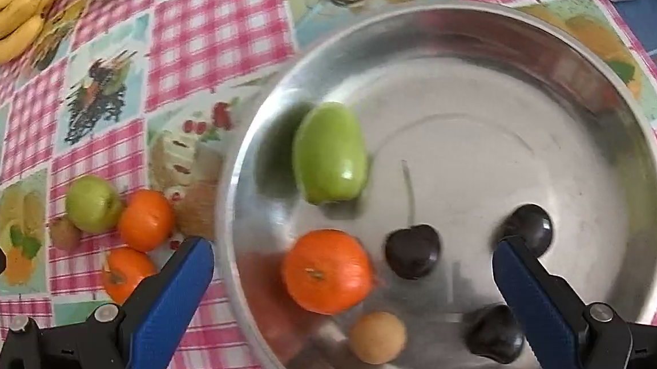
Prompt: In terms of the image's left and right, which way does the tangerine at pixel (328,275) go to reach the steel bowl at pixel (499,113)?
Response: Right

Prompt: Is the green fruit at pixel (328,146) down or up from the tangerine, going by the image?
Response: Up

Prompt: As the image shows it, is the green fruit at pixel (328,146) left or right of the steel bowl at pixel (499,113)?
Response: Left

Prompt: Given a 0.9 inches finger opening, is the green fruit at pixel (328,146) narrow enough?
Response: No

